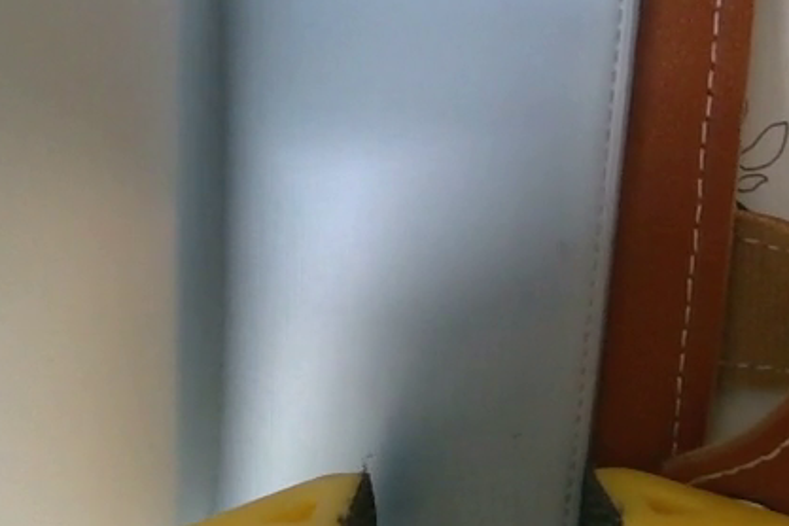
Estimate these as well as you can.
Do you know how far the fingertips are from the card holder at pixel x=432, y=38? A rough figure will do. The distance separating the card holder at pixel x=432, y=38 from the fingertips is 58 mm.
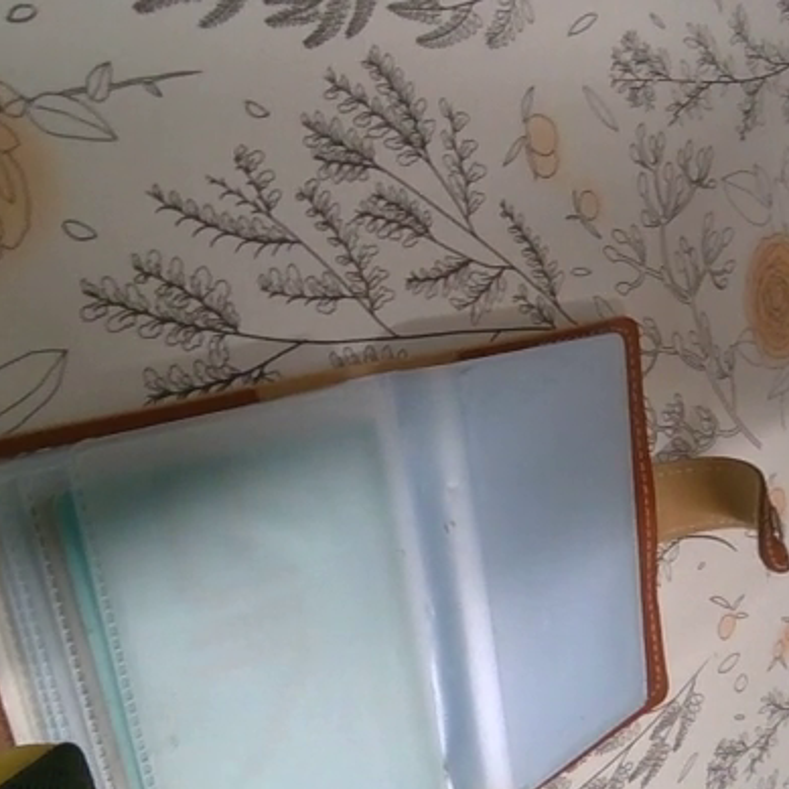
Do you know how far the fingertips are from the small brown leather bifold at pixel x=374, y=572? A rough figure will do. The distance separating the small brown leather bifold from the fingertips is 58 mm.
